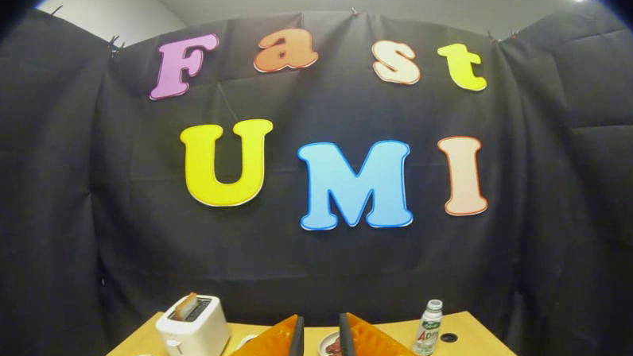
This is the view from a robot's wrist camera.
(1) depth check: pixel 151,188 beyond the small bottle seen at 429,328? Answer yes or no.
Solution: Yes
(2) What depth does the camera see the white toaster seen at 195,330 at?
Solution: Estimated at 44.3 cm.
(3) Pixel 401,129 is how far from the camera?
Solution: Approximately 80.7 cm.
